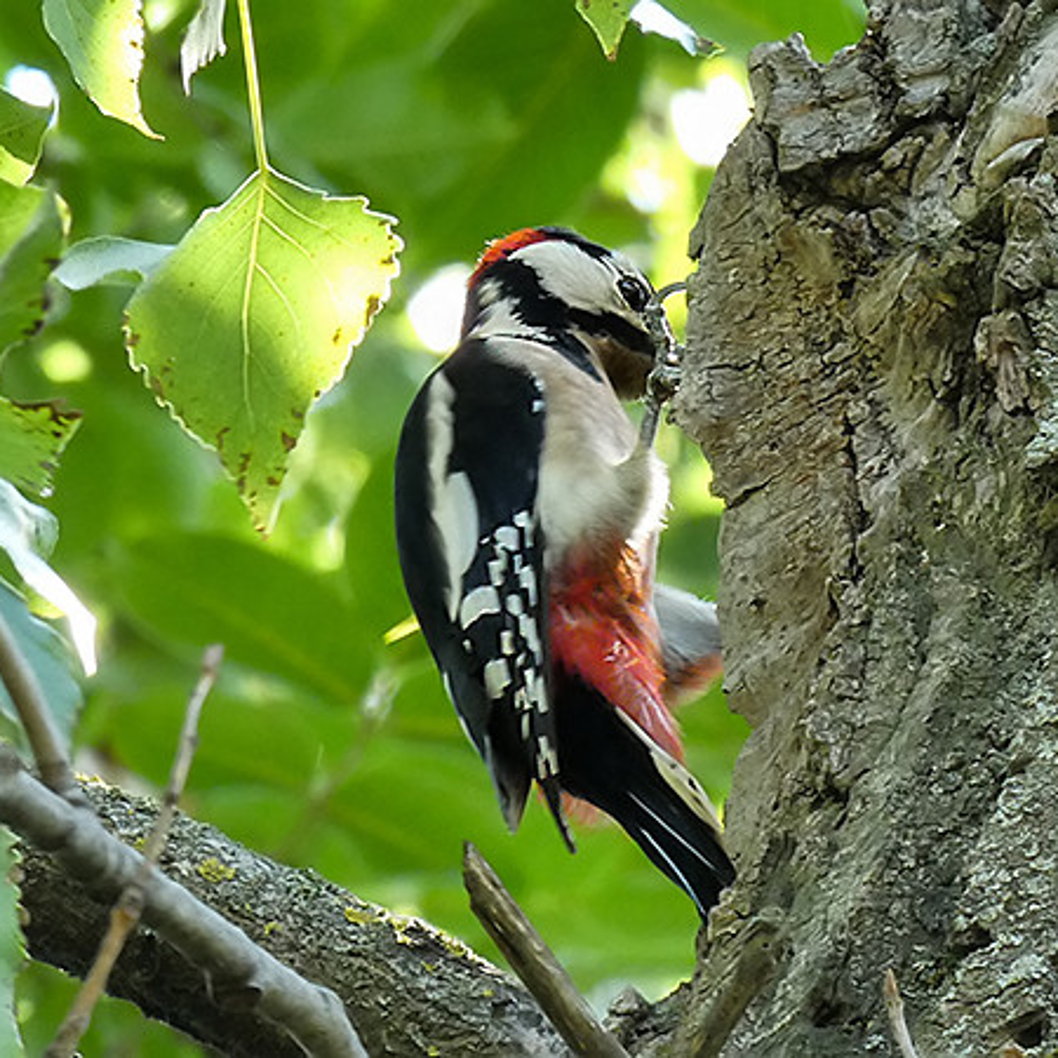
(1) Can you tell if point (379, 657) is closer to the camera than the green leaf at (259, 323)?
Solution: Nope
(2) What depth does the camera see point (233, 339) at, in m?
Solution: Roughly 0.811 meters
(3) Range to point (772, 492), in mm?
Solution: Roughly 924 millimeters
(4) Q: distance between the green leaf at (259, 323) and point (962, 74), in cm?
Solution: Roughly 22.1 centimeters
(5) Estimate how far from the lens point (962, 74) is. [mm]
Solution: Roughly 901 millimeters
